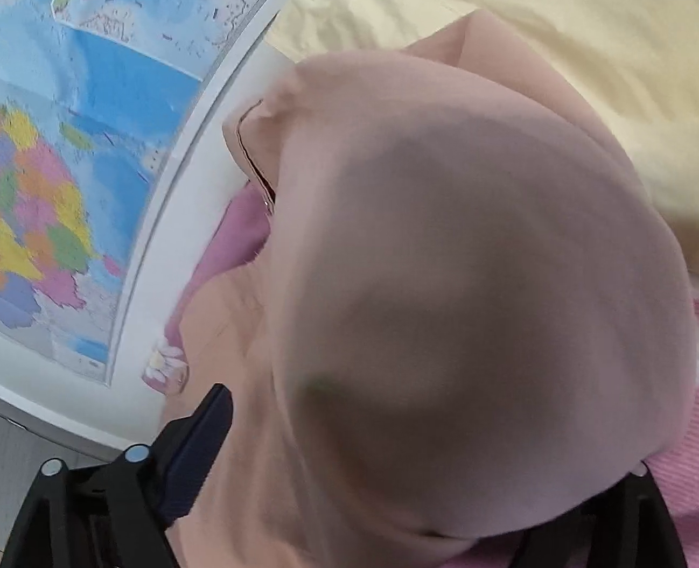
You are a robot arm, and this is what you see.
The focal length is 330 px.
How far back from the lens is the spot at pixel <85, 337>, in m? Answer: around 0.476 m
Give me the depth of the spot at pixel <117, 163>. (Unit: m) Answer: around 0.247 m
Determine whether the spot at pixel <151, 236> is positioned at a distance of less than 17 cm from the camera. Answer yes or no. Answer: no
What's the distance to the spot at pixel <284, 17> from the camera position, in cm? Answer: around 13.1 cm
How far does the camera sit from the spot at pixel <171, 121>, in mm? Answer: around 229 mm
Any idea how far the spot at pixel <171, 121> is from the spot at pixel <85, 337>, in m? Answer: around 0.493 m
